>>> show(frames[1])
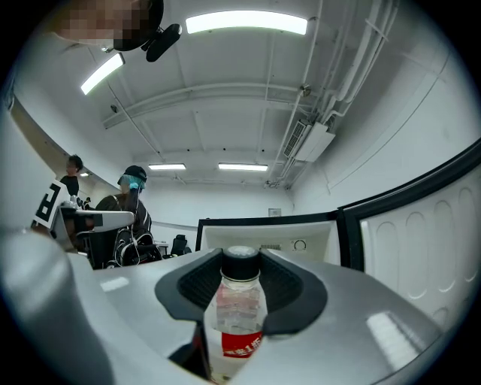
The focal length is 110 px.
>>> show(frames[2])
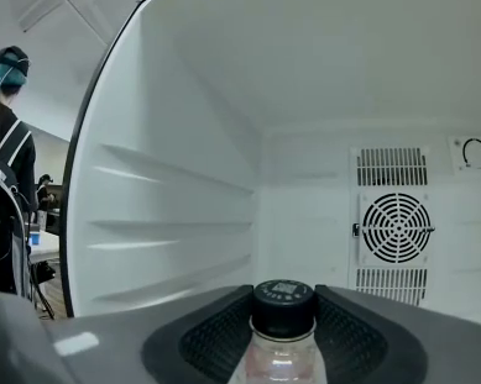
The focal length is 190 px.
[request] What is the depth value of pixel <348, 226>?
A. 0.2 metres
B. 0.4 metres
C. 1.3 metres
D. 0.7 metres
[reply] A.
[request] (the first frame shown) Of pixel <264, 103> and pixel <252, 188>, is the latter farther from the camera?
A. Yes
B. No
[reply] A.
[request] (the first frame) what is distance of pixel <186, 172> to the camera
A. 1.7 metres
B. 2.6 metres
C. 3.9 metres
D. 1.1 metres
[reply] C.
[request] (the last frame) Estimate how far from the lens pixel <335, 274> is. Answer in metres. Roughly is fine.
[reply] 0.2 metres
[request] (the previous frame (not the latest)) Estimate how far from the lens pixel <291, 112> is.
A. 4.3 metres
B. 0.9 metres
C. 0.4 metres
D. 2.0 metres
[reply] D.
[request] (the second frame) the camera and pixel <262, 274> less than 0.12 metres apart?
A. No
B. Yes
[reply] A.
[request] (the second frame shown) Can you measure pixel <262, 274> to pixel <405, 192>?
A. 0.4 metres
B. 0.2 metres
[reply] B.
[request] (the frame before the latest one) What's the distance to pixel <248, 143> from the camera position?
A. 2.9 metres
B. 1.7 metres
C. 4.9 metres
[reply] A.
